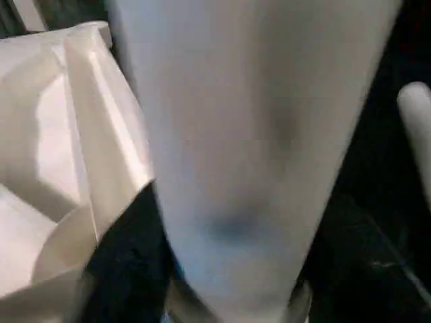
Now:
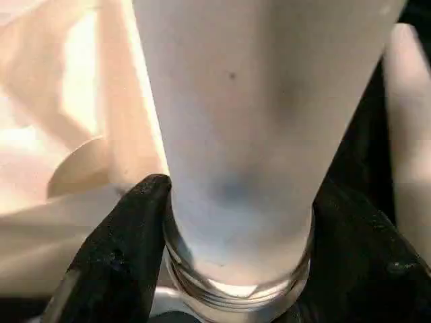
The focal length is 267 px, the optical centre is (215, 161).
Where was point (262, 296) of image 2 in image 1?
out of view
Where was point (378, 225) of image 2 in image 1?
on the gripper
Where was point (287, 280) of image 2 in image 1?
out of view
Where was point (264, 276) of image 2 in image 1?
out of view
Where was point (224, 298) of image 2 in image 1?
out of view
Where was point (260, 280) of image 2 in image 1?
out of view
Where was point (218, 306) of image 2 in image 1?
out of view
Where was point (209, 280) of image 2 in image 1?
out of view
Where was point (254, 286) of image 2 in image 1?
out of view
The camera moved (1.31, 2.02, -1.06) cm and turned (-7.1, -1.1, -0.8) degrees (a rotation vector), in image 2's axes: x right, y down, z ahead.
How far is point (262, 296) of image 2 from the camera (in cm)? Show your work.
Match in image 1: out of view, so can't triangulate
Estimated depth ≈ 8.3 cm
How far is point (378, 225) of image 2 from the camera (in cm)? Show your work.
Match in image 1: it moves with the camera, so can't triangulate
Estimated depth ≈ 6.8 cm
